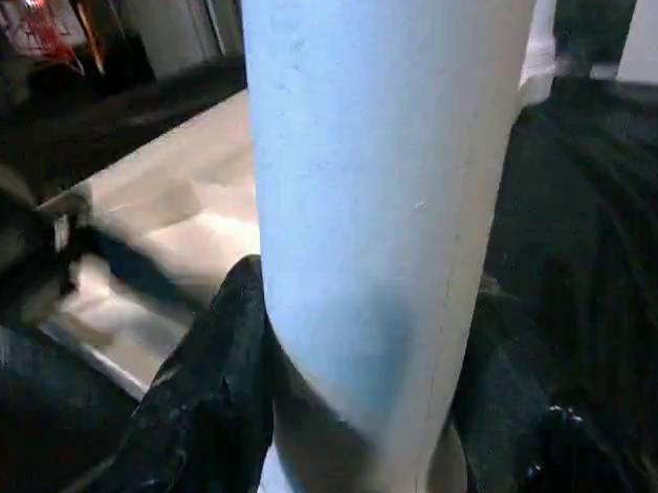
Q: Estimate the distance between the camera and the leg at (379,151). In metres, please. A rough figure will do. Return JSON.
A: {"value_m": 0.06}
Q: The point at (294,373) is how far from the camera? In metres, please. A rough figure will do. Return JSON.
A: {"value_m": 0.08}
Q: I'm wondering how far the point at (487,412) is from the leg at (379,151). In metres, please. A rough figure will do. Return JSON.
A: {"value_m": 0.05}
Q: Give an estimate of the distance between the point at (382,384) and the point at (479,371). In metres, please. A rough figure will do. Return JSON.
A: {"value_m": 0.02}
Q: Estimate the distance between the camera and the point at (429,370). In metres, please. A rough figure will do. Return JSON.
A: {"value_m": 0.07}
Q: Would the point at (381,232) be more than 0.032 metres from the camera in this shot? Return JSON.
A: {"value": true}
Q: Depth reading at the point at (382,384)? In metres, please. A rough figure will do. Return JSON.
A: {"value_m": 0.07}
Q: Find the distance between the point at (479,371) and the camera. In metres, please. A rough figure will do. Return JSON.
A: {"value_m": 0.08}
